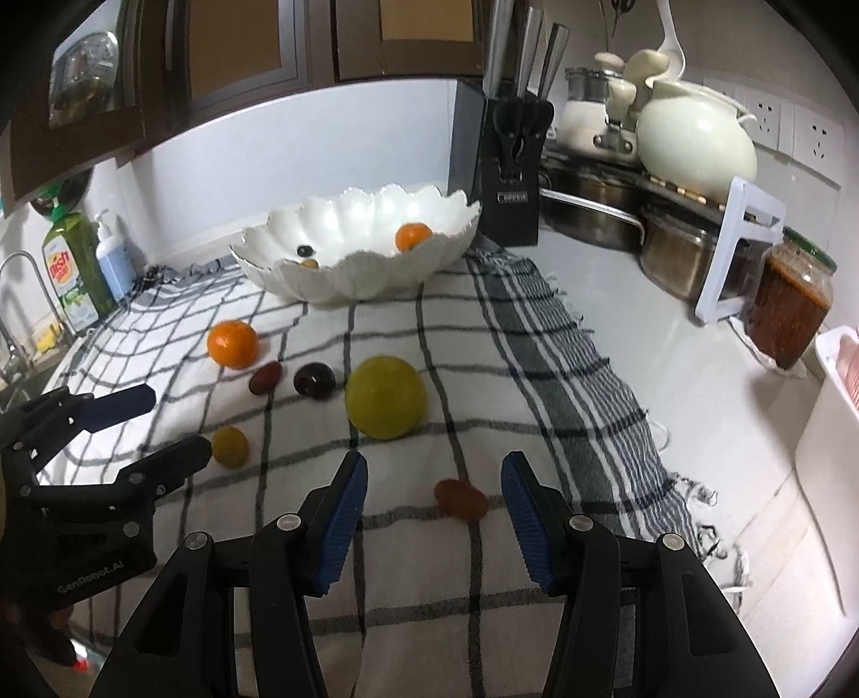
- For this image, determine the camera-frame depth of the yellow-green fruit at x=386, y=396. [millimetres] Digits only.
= 175
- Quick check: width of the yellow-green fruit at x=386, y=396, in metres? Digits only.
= 0.046
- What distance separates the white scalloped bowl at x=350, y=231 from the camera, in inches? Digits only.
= 17.1
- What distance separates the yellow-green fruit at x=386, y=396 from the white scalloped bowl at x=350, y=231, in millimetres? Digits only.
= 348
